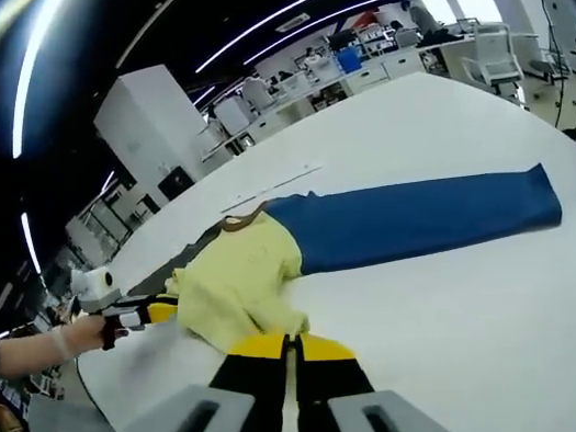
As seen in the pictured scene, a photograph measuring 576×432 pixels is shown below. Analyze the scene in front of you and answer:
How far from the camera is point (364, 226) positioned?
0.849 ft

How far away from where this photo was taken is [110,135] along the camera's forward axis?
2.44 meters

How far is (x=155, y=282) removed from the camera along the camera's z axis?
49.8 cm

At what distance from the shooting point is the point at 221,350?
0.21 meters

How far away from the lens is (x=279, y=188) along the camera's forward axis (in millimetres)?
499

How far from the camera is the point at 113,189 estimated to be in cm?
460.5

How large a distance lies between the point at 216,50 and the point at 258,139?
328.0cm

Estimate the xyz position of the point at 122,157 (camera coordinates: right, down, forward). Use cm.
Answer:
(-239.8, -87.7, 265.5)

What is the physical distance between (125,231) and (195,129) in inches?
154.23

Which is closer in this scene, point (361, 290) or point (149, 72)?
point (361, 290)

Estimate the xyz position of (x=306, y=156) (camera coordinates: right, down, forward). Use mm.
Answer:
(46, -148, 560)

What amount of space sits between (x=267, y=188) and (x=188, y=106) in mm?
3193

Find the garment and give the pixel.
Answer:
[240, 275]

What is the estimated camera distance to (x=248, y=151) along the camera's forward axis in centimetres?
110.8

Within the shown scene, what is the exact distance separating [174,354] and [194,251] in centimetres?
26.5

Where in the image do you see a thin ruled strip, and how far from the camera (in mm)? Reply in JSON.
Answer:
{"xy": [274, 181], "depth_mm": 542}

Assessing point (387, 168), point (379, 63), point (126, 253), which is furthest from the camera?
point (379, 63)

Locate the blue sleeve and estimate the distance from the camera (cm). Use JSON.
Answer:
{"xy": [427, 219], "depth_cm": 20.9}

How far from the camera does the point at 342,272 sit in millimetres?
228

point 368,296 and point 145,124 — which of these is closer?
point 368,296
